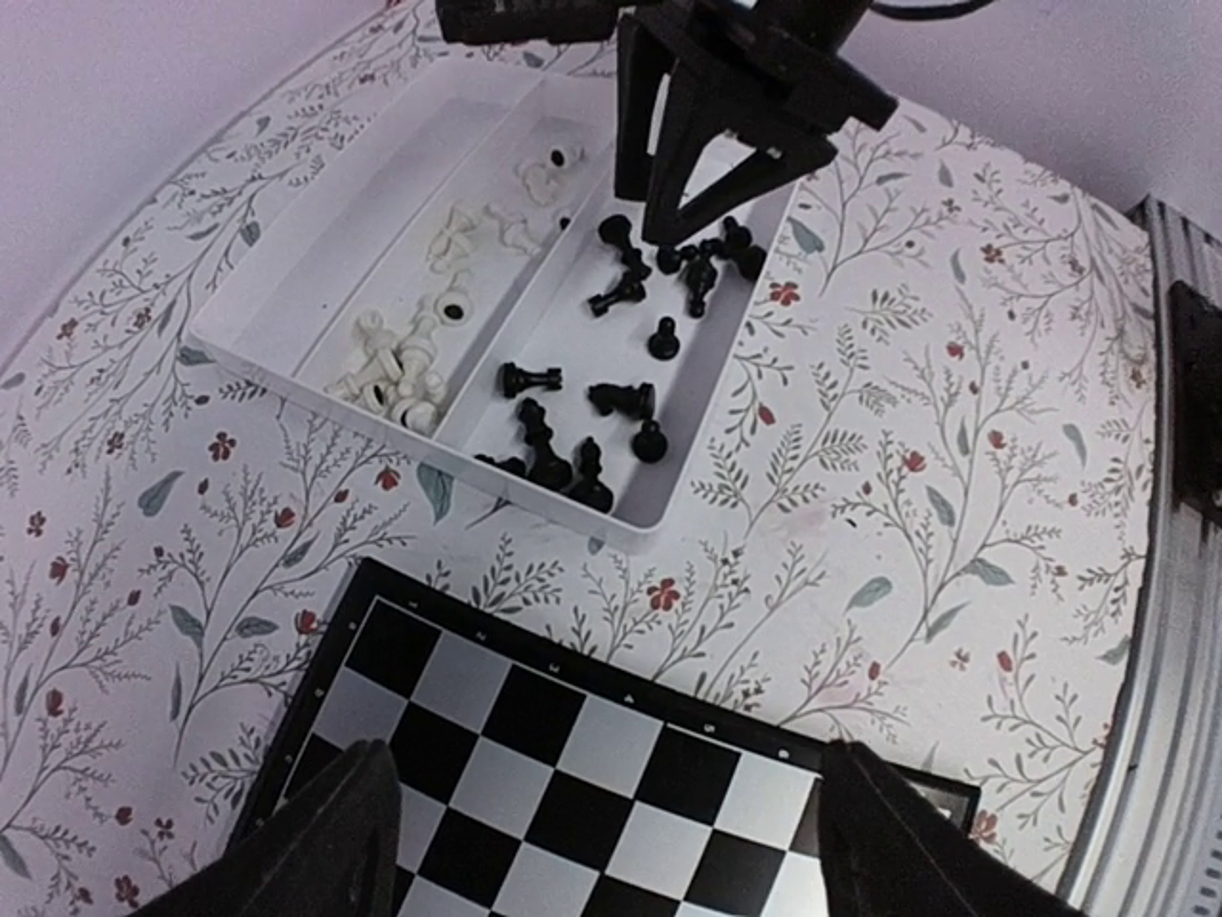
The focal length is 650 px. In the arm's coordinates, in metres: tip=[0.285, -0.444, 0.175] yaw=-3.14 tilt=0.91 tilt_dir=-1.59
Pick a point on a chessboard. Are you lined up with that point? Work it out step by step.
Chessboard: at (575, 788)
Spot straight below the gripper: (601, 765)
Offset right in the image: about -0.009 m
Offset up in the image: about -0.009 m
Image right, in the arm's axes = (cos(yaw), sin(yaw)) = (cos(-3.14), sin(-3.14)) = (-1.000, -0.002)
Image up, in the arm's axes = (-sin(yaw), cos(yaw)) = (0.002, -1.000)
Move = offset right * image right + offset up * image up = -0.009 * (-1.000, -0.002) + (-0.009) * (0.002, -1.000) = (0.009, 0.009) m
Target = tip + move = (0.285, -0.444) + (0.009, 0.009) = (0.294, -0.435) m
Distance to move = sqrt(0.009^2 + 0.009^2) = 0.013 m
Lined up (within 0.02 m)? 0.013 < 0.02, so yes
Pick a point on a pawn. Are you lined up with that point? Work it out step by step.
Pawn: at (587, 469)
Spot straight below the gripper: (601, 765)
Offset right in the image: about -0.006 m
Offset up in the image: about 0.126 m
Image right, in the arm's axes = (cos(yaw), sin(yaw)) = (cos(-3.14), sin(-3.14)) = (-1.000, -0.002)
Image up, in the arm's axes = (-sin(yaw), cos(yaw)) = (0.002, -1.000)
Move = offset right * image right + offset up * image up = -0.006 * (-1.000, -0.002) + 0.126 * (0.002, -1.000) = (0.006, -0.126) m
Target = tip + move = (0.285, -0.444) + (0.006, -0.126) = (0.291, -0.570) m
Distance to move = sqrt(0.006^2 + (-0.126)^2) = 0.126 m
Lined up (within 0.02 m)? 0.126 >= 0.02, so no
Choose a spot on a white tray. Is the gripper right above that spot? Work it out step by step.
White tray: at (340, 253)
Spot straight below the gripper: (601, 765)
Offset right in the image: about -0.155 m
Offset up in the image: about 0.268 m
Image right, in the arm's axes = (cos(yaw), sin(yaw)) = (cos(-3.14), sin(-3.14)) = (-1.000, -0.002)
Image up, in the arm's axes = (-sin(yaw), cos(yaw)) = (0.002, -1.000)
Move = offset right * image right + offset up * image up = -0.155 * (-1.000, -0.002) + 0.268 * (0.002, -1.000) = (0.156, -0.268) m
Target = tip + move = (0.285, -0.444) + (0.156, -0.268) = (0.441, -0.712) m
Distance to move = sqrt(0.156^2 + (-0.268)^2) = 0.310 m
Lined up (within 0.02 m)? 0.310 >= 0.02, so no
